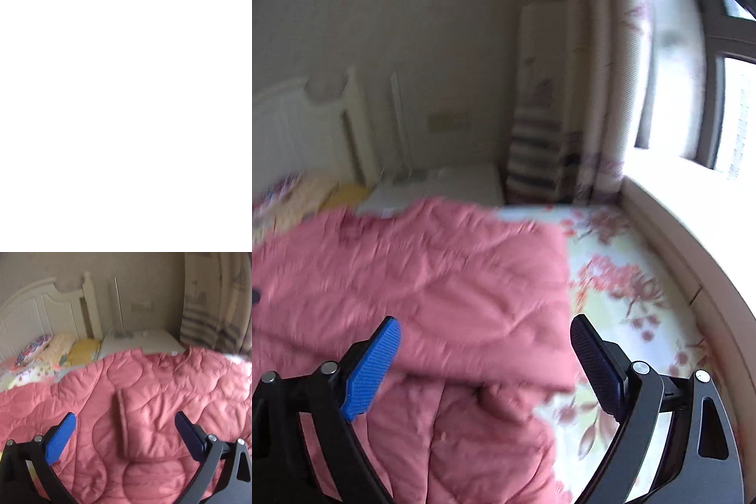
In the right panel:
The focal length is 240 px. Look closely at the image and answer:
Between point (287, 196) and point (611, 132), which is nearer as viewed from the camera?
point (611, 132)

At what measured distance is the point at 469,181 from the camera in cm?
88.0

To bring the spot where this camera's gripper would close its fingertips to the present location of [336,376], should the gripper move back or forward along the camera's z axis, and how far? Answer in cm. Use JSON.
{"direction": "back", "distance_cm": 7.2}

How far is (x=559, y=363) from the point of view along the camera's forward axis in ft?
0.575

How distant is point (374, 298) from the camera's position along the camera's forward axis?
8.33 inches

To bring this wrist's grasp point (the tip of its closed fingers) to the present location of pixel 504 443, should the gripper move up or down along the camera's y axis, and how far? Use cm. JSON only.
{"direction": "down", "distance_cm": 9.1}

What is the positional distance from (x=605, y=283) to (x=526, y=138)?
57.7cm

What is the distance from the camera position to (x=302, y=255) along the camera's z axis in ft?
0.969

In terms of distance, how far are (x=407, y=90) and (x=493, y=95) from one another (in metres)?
0.373

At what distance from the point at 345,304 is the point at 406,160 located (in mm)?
930

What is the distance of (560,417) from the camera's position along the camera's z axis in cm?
16.1

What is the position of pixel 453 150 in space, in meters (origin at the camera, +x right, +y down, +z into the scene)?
(-0.217, -0.460, 0.984)

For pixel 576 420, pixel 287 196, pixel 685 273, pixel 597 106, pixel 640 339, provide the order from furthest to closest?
pixel 287 196, pixel 597 106, pixel 685 273, pixel 640 339, pixel 576 420

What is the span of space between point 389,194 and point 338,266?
2.262 ft

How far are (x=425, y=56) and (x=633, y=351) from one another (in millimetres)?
1129

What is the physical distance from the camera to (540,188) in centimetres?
74.9

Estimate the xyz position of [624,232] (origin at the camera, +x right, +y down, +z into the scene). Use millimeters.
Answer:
(199, -33, 358)

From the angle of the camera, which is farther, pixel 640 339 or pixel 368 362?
pixel 640 339

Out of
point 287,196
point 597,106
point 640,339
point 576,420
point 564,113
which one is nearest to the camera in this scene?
point 576,420

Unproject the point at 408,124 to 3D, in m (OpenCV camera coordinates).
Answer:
(-0.407, -0.564, 0.878)

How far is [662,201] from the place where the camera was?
1.004 ft

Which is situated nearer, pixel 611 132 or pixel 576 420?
pixel 576 420

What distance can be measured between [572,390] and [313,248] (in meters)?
0.425

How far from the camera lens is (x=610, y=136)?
1.092 ft

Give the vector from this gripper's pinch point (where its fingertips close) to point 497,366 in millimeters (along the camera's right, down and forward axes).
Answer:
(5, 46, 34)

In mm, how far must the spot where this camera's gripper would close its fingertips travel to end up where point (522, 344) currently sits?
69

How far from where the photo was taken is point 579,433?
0.484 feet
